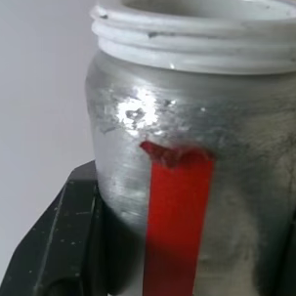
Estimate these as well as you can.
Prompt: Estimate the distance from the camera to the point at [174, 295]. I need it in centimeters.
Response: 7.2 centimeters

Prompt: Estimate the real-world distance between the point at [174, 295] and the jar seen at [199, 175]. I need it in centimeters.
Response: 2.6 centimeters

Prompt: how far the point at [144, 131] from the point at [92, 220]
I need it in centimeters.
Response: 2.0 centimeters

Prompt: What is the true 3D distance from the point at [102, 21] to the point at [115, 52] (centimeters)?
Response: 0.6 centimeters

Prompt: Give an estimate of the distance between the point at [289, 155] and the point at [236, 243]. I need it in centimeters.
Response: 1.7 centimeters

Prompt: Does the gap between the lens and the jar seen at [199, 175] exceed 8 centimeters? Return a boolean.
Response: False

